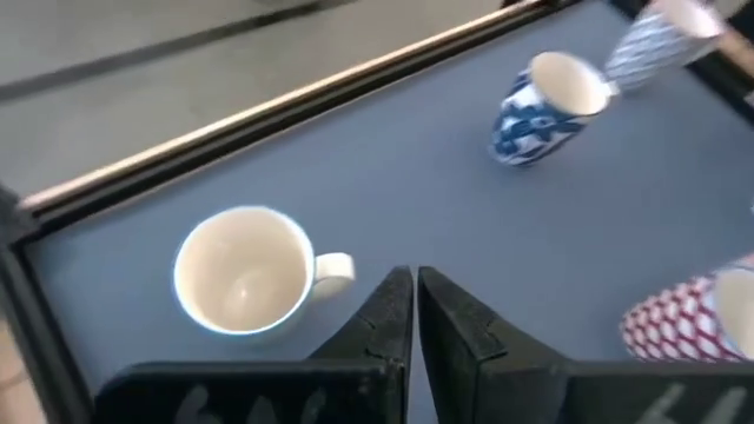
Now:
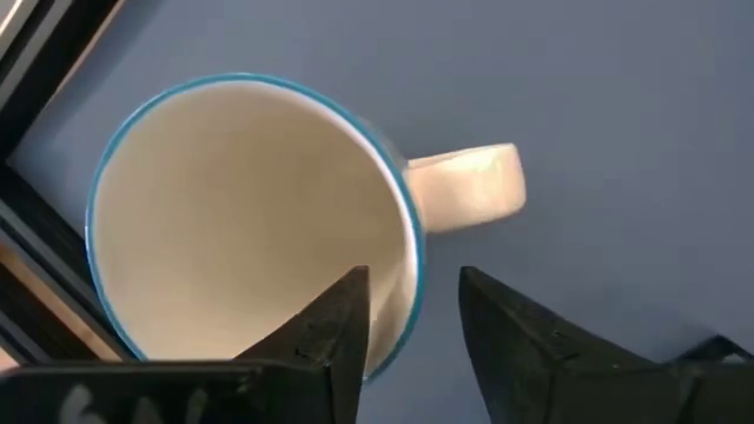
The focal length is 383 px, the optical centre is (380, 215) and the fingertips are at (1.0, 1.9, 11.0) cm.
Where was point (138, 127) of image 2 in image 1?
[203, 228]
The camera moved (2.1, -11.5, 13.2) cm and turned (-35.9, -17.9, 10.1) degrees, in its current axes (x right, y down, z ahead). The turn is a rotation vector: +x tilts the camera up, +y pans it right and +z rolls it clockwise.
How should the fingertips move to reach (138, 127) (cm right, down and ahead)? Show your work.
Same point in image 1: (203, 228)
Lens distortion: small
With the camera's turn undone = (203, 228) rotated by (35.9, 17.9, -10.1) degrees = (302, -6)
Shift in x = 302 - 138 = 164 px
Pixels from centre = 302 - 380 = -78 px
Depth = (focal length * move right - pixels from centre * move ahead) / shift = (383 * 2.1 - (-78) * 13.2) / 164 = (804.3 - (-1029.6)) / 164 = 1833.9 / 164 = 11.2 cm
Right of the camera = (x - centre x) * depth / focal length = (138 - 380) * 11.2 / 383 = -7.1 cm
Down from the camera = (y - centre y) * depth / focal length = (127 - 215) * 11.2 / 383 = -2.6 cm
Offset = (right, down, depth) - fingertips = (-7.1, -2.6, 11.2) - (1.0, 1.9, 11.0) = (-8.1, -4.5, 0.2) cm
Is that point where the fingertips would close? no
